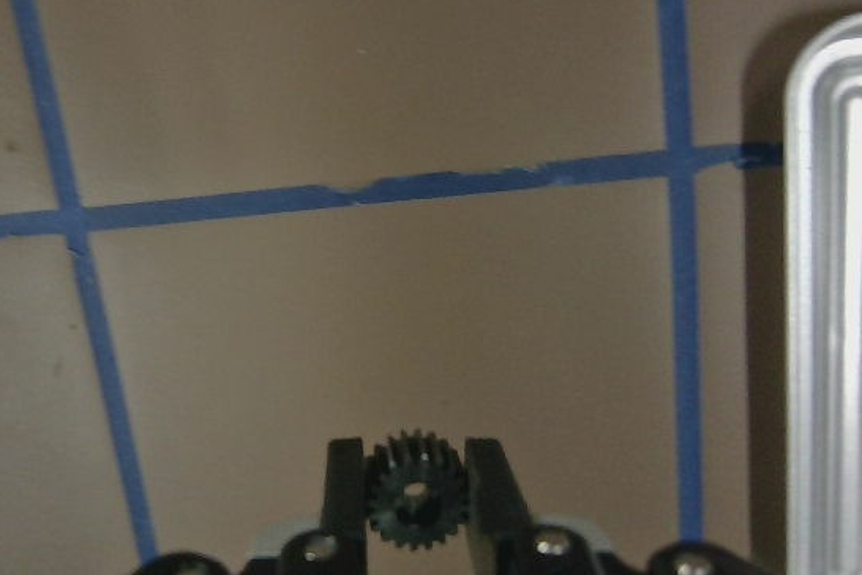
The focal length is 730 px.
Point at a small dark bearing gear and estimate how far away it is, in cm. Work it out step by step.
Pixel: (417, 498)
Opposite edges: (417, 430), (417, 547)
Size in the image = 547 − 430 = 117 px
Real size ≈ 2.3 cm
Distance = focal length × real size ÷ size in the image = 730 × 2.3 ÷ 117 = 14.4 cm
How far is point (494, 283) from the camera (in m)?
0.29
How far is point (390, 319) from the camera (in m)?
0.30
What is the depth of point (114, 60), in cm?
28.3
